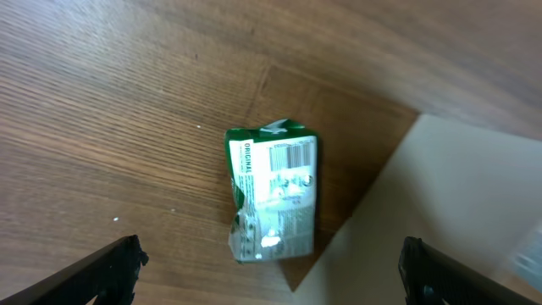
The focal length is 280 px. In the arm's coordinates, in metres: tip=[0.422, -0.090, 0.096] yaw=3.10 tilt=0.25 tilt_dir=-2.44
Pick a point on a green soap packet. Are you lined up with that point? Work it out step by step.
Green soap packet: at (273, 202)
Where the gripper would land: (247, 177)
Error right in the picture ≈ 0.016 m
Error up in the picture ≈ -0.017 m
Picture right, in the arm's axes = (cos(yaw), sin(yaw)) = (cos(3.10), sin(3.10)) = (-0.999, 0.042)
Picture up, in the arm's axes = (-sin(yaw), cos(yaw)) = (-0.042, -0.999)
Move = error right · picture right + error up · picture up = 0.016 · (-0.999, 0.042) + (-0.017) · (-0.042, -0.999) = (-0.015, 0.018) m
Goal = tip + move = (0.422, -0.090) + (-0.015, 0.018) = (0.407, -0.072) m
Length of the move = √((-0.015)² + 0.018²) = 0.023 m
Lined up (within 0.02 m)? 0.023 ≥ 0.02, so no
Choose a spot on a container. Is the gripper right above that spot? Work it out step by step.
Container: at (461, 195)
Where the gripper would land: (247, 177)
Error right in the picture ≈ 0.114 m
Error up in the picture ≈ -0.004 m
Picture right, in the arm's axes = (cos(yaw), sin(yaw)) = (cos(3.10), sin(3.10)) = (-0.999, 0.042)
Picture up, in the arm's axes = (-sin(yaw), cos(yaw)) = (-0.042, -0.999)
Move = error right · picture right + error up · picture up = 0.114 · (-0.999, 0.042) + (-0.004) · (-0.042, -0.999) = (-0.114, 0.009) m
Goal = tip + move = (0.422, -0.090) + (-0.114, 0.009) = (0.308, -0.081) m
Length of the move = √((-0.114)² + 0.009²) = 0.114 m
Lined up (within 0.02 m)? 0.114 ≥ 0.02, so no
